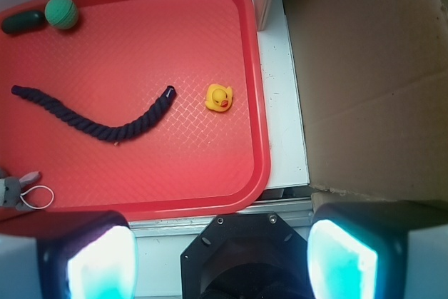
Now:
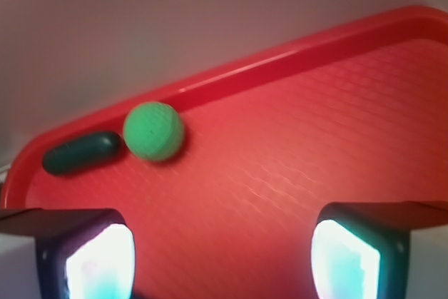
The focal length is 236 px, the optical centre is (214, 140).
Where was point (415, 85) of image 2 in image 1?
[200, 17]
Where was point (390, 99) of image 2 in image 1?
[184, 21]
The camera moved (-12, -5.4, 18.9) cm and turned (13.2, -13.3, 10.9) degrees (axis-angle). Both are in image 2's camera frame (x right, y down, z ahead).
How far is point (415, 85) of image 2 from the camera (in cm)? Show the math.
In image 1: (200, 17)
Lens distortion: too large to triangulate
Depth ≈ 16.9 cm
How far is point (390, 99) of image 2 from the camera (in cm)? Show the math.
In image 1: (184, 21)
Lens distortion: too large to triangulate
Depth ≈ 17.1 cm
